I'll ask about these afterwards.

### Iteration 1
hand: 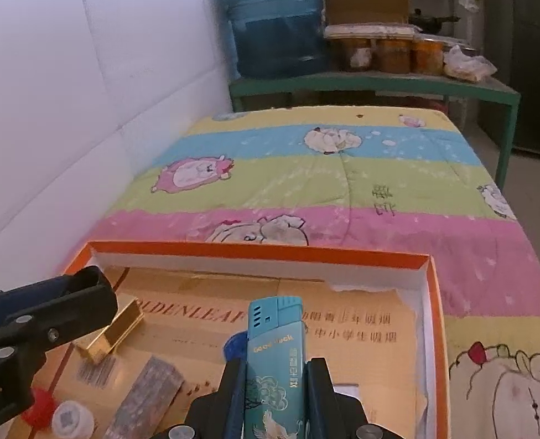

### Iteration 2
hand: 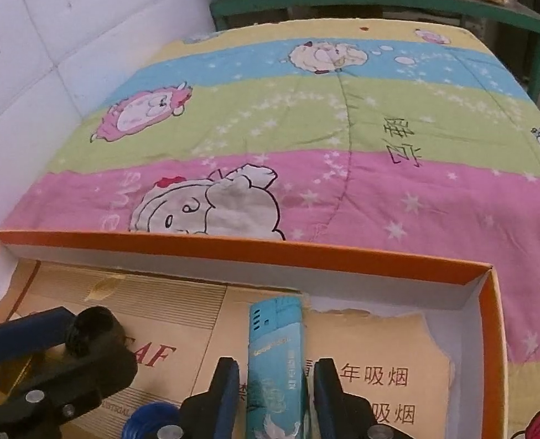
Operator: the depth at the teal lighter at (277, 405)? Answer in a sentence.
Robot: By my estimate, the teal lighter at (277, 405) is 4.1 inches from the camera.
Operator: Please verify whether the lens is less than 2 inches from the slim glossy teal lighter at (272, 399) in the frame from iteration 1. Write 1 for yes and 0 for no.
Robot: 0
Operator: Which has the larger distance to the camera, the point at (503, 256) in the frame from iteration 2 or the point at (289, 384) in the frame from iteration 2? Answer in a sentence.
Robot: Between the point at (503, 256) in the frame from iteration 2 and the point at (289, 384) in the frame from iteration 2, the object deeper in the scene is the point at (503, 256) in the frame from iteration 2.
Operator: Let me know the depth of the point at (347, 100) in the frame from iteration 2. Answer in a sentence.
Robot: The estimated depth of the point at (347, 100) in the frame from iteration 2 from the camera is 10.4 inches.
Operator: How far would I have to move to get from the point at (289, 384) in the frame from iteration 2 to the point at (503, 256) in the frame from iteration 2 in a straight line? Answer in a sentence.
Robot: The vector from the point at (289, 384) in the frame from iteration 2 to the point at (503, 256) in the frame from iteration 2 has a length of 4.9 inches.
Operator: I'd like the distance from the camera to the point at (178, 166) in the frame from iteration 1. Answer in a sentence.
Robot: The estimated depth of the point at (178, 166) in the frame from iteration 1 from the camera is 19.1 inches.
